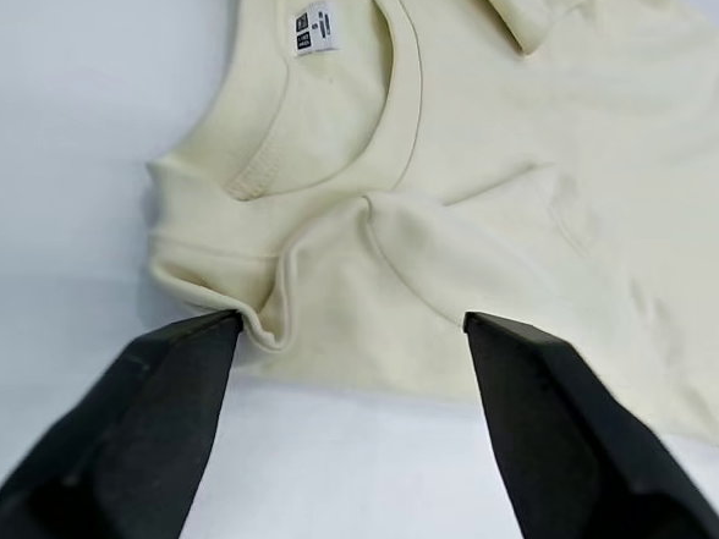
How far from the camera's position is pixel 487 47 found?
193mm

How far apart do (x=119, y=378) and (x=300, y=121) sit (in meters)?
0.104

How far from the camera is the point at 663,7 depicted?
273mm

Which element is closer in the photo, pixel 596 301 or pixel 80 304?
pixel 80 304

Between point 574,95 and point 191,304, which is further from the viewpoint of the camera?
point 574,95

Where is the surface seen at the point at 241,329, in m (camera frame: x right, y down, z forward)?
(-0.033, 0.017, 0.102)

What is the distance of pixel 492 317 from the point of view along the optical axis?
9.5 cm

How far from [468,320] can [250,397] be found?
0.068m

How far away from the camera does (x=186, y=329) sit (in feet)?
0.253

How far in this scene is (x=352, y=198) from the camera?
0.133m

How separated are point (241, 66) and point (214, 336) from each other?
0.095 m

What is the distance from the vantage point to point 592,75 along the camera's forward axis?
0.725ft

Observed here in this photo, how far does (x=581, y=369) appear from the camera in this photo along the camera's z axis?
0.207 ft

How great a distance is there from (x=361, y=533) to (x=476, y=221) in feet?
0.411

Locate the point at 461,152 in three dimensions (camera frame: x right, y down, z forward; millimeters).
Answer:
(45, -51, 168)

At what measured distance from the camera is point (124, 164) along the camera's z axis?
0.112 meters

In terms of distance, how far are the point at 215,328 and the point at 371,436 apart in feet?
0.230

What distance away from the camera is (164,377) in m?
0.063

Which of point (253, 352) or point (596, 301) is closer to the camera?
point (253, 352)

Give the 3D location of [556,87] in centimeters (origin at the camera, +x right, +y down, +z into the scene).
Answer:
(10.5, -9.7, 20.7)

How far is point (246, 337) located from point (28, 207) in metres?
0.068
